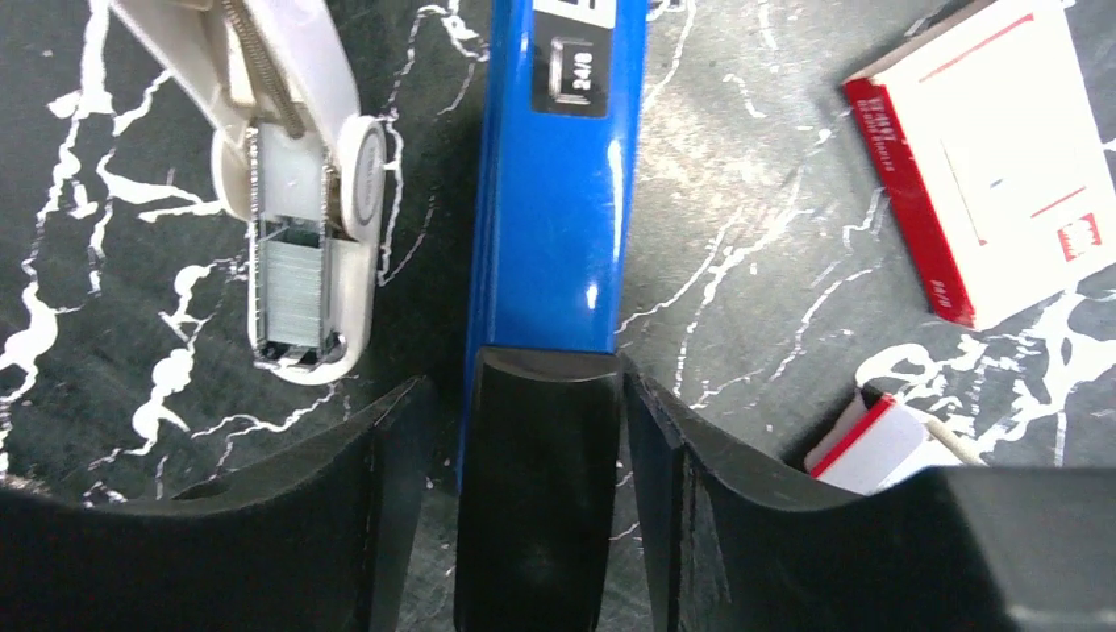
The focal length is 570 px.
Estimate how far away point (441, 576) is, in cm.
17.0
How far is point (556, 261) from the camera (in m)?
0.096
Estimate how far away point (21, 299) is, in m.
0.140
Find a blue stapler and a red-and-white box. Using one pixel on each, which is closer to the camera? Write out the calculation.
Blue stapler: at (544, 371), depth ≈ 9.4 cm
Red-and-white box: at (970, 102), depth ≈ 12.2 cm
Depths: 9.4 < 12.2
Answer: blue stapler
